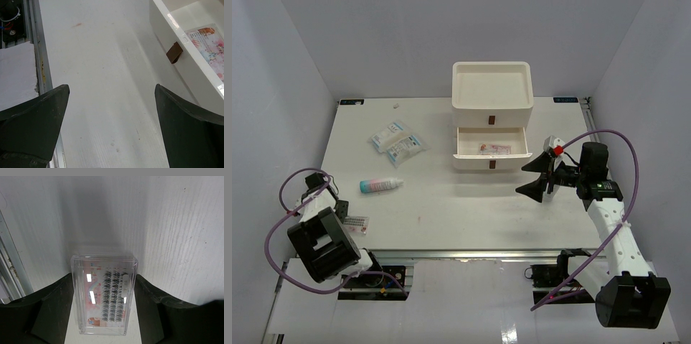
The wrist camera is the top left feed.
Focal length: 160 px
(1) Distance from the brown handle located at (174, 52) to the open drawer located at (180, 15)? No need to be exact.
Solution: 13 centimetres
(2) I'm about to grab the brown handle located at (174, 52). How wide is it? No need to be exact.
Solution: 2 centimetres
(3) If I'm looking through this camera, how far away is the open drawer located at (180, 15)? No need to be exact.
Solution: 35 centimetres
